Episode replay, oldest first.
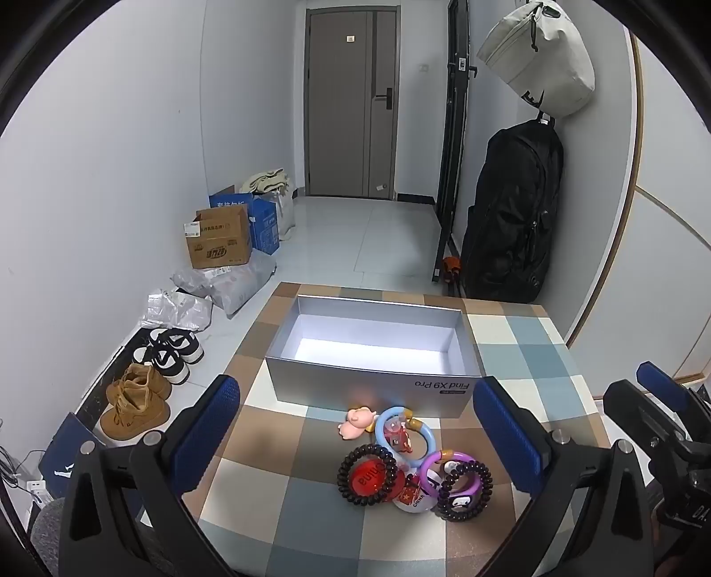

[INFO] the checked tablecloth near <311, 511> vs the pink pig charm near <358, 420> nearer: the checked tablecloth
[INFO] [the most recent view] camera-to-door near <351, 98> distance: 193.0 cm
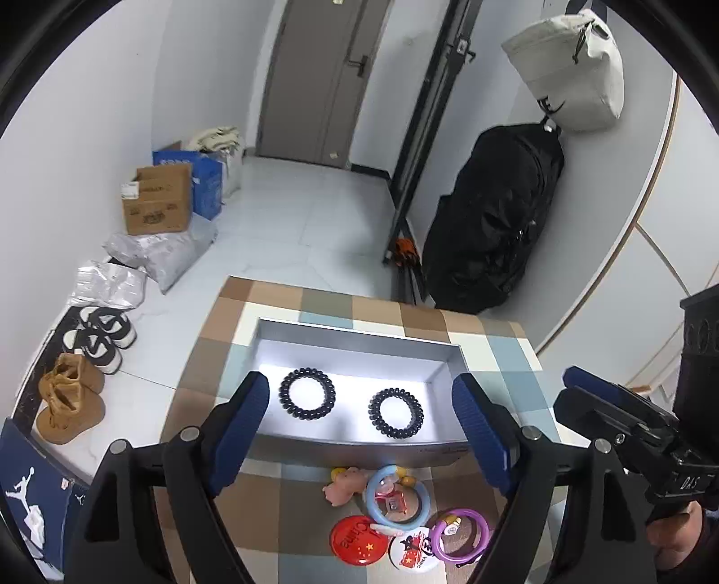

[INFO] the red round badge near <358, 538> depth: 14.8 cm
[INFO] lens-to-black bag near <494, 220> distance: 45.2 cm
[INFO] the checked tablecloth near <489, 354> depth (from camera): 33.7 cm
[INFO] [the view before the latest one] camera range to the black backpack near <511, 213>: 45.8 cm
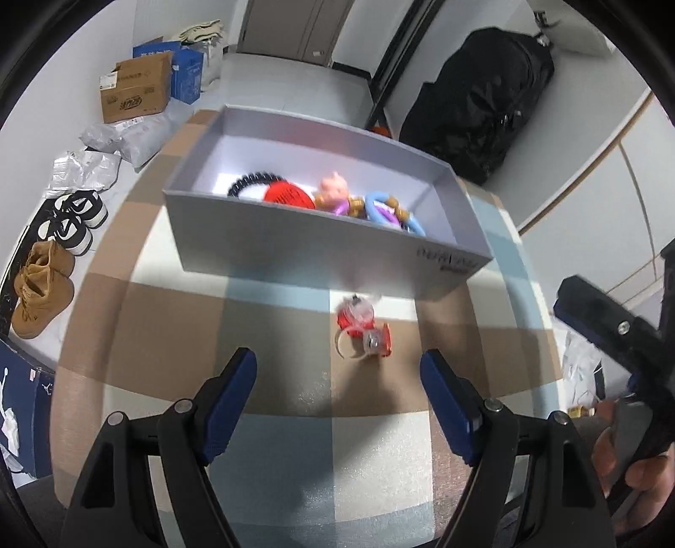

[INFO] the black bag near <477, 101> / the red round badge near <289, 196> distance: 42.6 cm
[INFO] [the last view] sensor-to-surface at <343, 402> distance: 13.3 cm
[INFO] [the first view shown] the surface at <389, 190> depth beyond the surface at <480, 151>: 141.9 cm
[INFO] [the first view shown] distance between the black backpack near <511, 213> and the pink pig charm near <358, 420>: 47.8 cm
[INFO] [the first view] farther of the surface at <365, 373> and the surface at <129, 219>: the surface at <129, 219>
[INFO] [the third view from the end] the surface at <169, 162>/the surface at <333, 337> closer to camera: the surface at <333, 337>
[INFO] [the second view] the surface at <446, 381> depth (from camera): 25.1 cm
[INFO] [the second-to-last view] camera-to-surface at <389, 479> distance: 18.4 cm
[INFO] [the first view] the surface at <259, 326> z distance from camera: 34.1 cm
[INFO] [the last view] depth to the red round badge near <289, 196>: 17.3 cm
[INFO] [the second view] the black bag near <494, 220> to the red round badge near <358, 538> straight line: 51.2 cm
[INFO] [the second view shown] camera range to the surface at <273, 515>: 15.2 cm
